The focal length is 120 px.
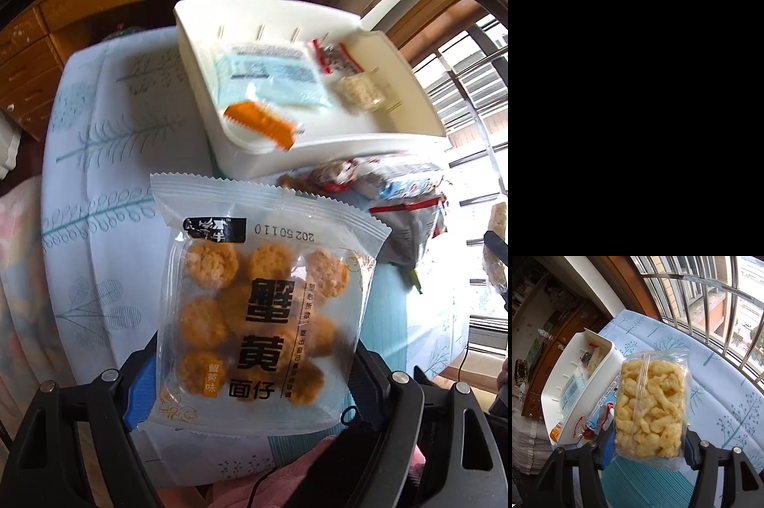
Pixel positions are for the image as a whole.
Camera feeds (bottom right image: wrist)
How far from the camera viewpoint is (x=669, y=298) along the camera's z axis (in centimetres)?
49.6

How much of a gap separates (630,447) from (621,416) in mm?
26

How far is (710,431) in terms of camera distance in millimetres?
173

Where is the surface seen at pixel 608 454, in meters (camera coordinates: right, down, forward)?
(-0.024, 0.054, 0.076)

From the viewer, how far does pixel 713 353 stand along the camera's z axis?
21.7 cm

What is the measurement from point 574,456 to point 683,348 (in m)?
0.277

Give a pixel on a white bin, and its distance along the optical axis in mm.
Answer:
[578,411], 240 mm

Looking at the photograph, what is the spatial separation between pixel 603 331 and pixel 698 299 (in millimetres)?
1217

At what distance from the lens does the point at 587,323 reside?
0.736 meters

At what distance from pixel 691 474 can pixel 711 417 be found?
119 mm

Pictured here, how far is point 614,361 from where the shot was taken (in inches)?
9.61

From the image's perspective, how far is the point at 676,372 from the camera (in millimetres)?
91

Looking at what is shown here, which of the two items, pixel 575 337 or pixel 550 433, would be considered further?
pixel 575 337

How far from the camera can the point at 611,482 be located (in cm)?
21.4

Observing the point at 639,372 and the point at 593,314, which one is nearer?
the point at 639,372

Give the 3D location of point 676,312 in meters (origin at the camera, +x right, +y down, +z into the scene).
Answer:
(0.299, -0.572, 0.812)

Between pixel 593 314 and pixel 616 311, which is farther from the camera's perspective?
pixel 593 314

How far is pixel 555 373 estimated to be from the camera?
0.369m

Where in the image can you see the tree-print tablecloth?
(734, 392)
